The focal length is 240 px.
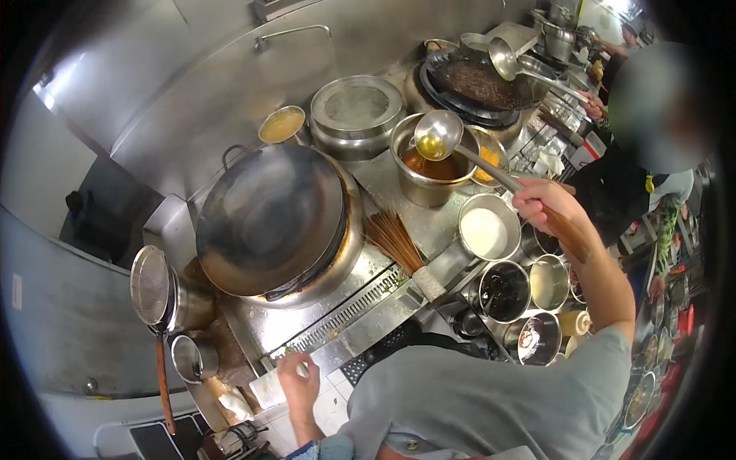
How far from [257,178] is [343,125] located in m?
0.33

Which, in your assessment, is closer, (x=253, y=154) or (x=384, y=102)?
(x=253, y=154)

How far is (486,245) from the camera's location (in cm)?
71.1

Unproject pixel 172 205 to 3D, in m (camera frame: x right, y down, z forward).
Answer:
(-0.878, -0.116, 0.786)

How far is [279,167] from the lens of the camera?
0.64 m

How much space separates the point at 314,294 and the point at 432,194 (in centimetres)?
43.7

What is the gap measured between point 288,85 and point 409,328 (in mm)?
1323

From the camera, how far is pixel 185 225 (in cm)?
77.1

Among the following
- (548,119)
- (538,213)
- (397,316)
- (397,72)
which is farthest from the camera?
(397,72)

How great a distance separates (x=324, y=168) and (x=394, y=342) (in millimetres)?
1041

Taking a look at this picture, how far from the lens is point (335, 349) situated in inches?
22.43

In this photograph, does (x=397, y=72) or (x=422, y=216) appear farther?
(x=397, y=72)

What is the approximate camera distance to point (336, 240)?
1.998ft

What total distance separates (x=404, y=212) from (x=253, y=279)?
1.528ft

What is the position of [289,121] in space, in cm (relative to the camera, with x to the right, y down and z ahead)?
(-29.7, -42.2, 80.5)

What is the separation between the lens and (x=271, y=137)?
79.4cm

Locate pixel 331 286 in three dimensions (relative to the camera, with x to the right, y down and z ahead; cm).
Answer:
(-10.5, 16.2, 66.3)

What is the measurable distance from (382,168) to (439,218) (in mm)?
251

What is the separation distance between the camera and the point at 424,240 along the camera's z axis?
667 millimetres

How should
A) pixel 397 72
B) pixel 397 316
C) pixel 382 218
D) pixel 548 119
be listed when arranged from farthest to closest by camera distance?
pixel 397 72
pixel 548 119
pixel 382 218
pixel 397 316

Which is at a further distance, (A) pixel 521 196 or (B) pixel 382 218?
(B) pixel 382 218

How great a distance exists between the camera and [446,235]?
670 mm

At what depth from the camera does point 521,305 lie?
0.52 m
